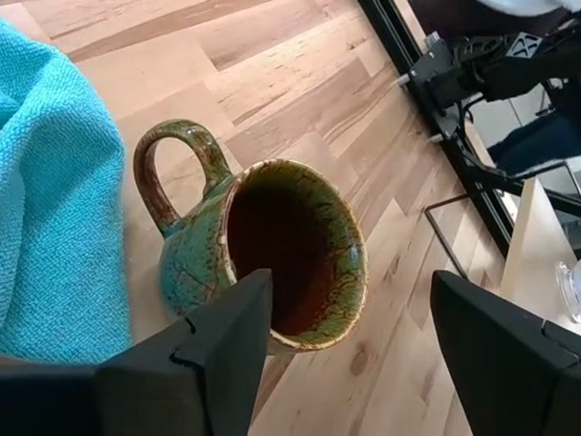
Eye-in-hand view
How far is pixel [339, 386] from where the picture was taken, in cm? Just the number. 35.0
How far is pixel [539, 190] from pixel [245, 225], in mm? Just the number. 345
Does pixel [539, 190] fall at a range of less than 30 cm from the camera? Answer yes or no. No
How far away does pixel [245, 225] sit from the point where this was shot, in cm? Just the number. 26.5
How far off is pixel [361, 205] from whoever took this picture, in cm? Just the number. 44.4
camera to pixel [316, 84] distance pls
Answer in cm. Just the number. 44.8
